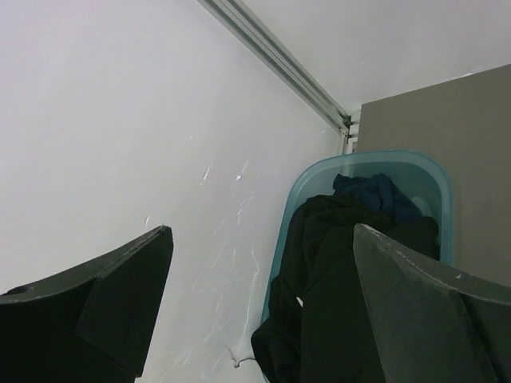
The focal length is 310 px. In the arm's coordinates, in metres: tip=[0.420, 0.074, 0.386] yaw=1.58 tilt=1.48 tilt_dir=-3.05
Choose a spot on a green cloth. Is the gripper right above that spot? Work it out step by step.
Green cloth: at (318, 342)
Where the gripper would land: (455, 330)
Gap right in the picture ≈ -0.132 m
Gap up in the picture ≈ -0.013 m
Picture right, in the arm's axes = (cos(yaw), sin(yaw)) = (cos(1.58), sin(1.58)) = (-0.009, 1.000)
Picture up, in the arm's axes = (-sin(yaw), cos(yaw)) = (-1.000, -0.009)
Move = gap right × picture right + gap up × picture up = -0.132 × (-0.009, 1.000) + (-0.013) × (-1.000, -0.009) = (0.014, -0.132) m
New position = tip + move = (0.420, 0.074) + (0.014, -0.132) = (0.434, -0.058) m
Length of the move = √(0.014² + (-0.132)²) = 0.133 m
Lined up (within 0.02 m)? 0.133 ≥ 0.02, so no
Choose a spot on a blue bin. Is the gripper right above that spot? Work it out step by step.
Blue bin: at (419, 177)
Where the gripper would land: (455, 330)
Gap right in the picture ≈ 0.026 m, after correcting for the viewing angle (in raw pixels, the point is left of the landing spot)
Gap up in the picture ≈ 0.183 m
Picture right, in the arm's axes = (cos(yaw), sin(yaw)) = (cos(1.58), sin(1.58)) = (-0.009, 1.000)
Picture up, in the arm's axes = (-sin(yaw), cos(yaw)) = (-1.000, -0.009)
Move = gap right × picture right + gap up × picture up = 0.026 × (-0.009, 1.000) + 0.183 × (-1.000, -0.009) = (-0.183, 0.024) m
New position = tip + move = (0.420, 0.074) + (-0.183, 0.024) = (0.237, 0.098) m
Length of the move = √((-0.183)² + 0.024²) = 0.185 m
Lined up (within 0.02 m)? 0.185 ≥ 0.02, so no
